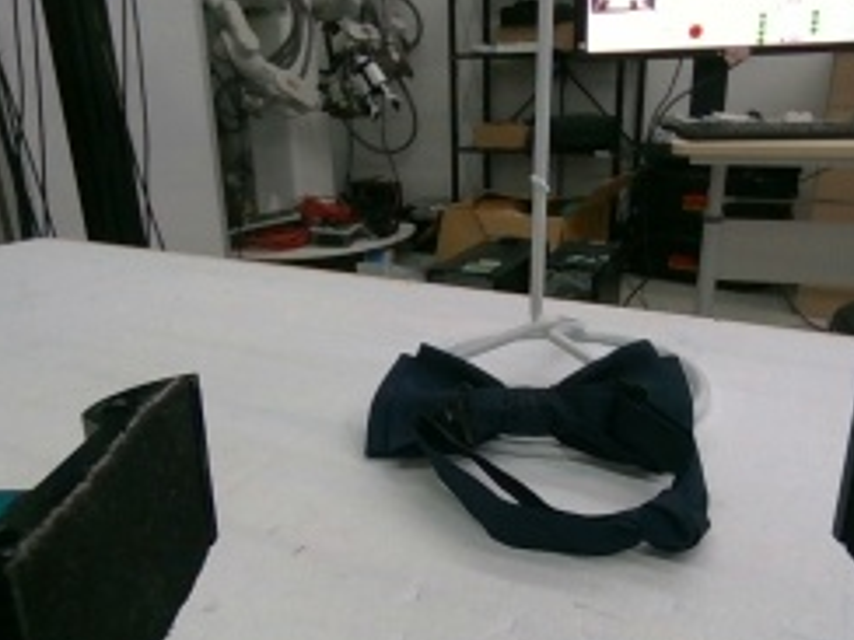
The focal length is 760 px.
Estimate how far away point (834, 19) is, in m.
1.497
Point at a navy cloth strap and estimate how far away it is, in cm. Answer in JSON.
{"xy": [617, 410], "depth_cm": 26.3}
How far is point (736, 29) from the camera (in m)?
1.541
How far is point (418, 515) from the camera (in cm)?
24.6
